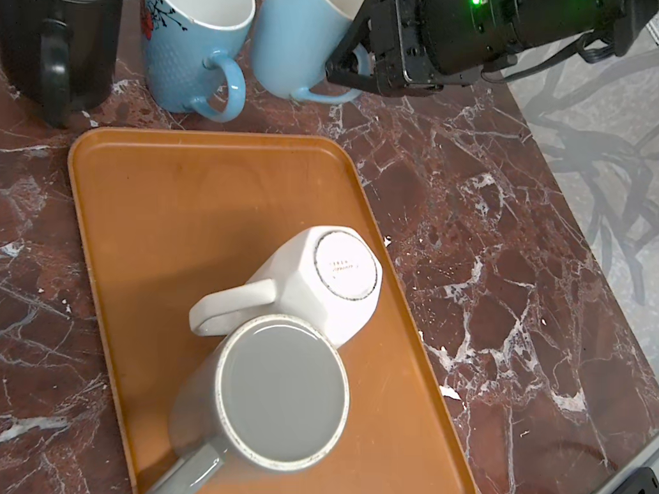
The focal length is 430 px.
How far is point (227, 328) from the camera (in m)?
0.31
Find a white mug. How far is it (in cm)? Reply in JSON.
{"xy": [317, 281], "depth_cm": 26.1}
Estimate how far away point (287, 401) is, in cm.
22.0
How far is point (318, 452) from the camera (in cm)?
21.6
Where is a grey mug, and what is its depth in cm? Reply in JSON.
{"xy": [262, 404], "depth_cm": 21.4}
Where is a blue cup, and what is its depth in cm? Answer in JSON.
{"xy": [198, 2], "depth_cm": 35.6}
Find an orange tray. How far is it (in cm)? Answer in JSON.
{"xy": [189, 202], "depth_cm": 36.4}
